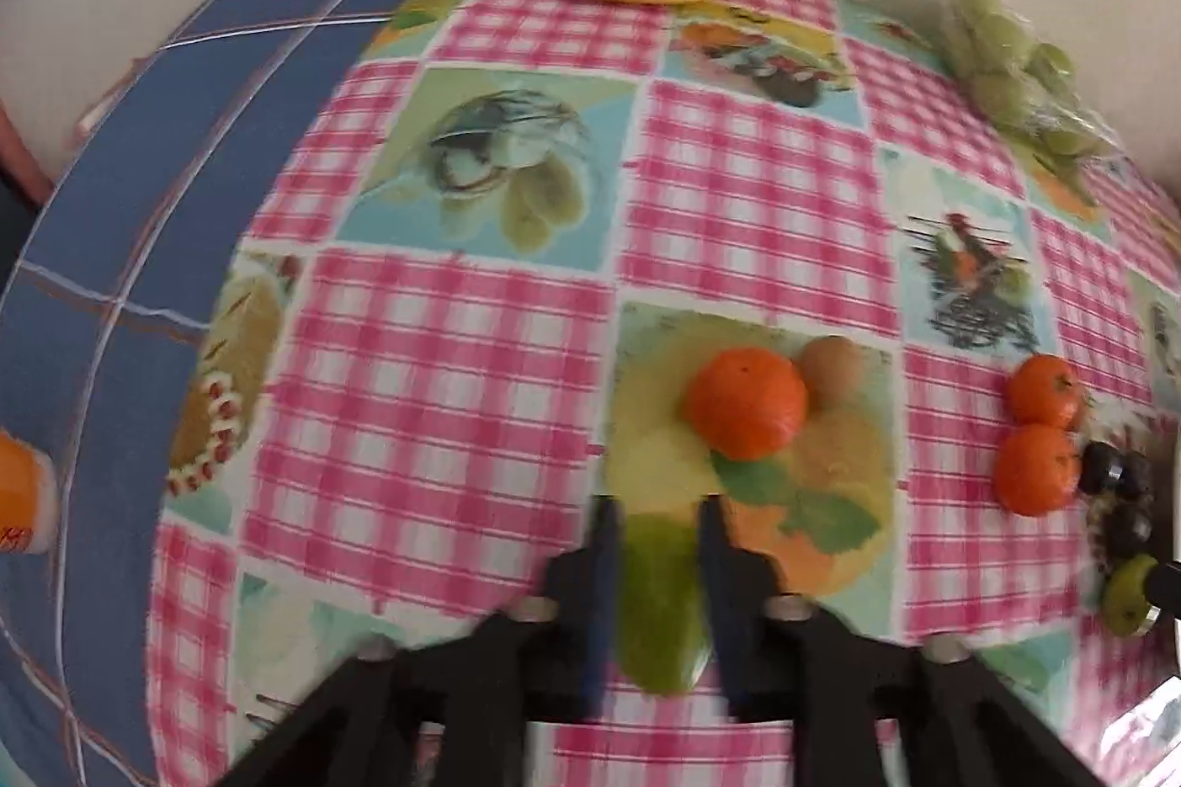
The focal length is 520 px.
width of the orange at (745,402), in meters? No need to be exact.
For the orange at (745,402), the width is 0.04 meters.
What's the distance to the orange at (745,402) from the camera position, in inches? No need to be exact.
The orange at (745,402) lies at roughly 6 inches from the camera.
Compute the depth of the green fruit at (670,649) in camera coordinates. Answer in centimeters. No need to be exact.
The depth of the green fruit at (670,649) is 11 centimeters.
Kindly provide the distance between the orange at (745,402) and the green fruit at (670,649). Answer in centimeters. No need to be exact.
The vector from the orange at (745,402) to the green fruit at (670,649) has a length of 8 centimeters.
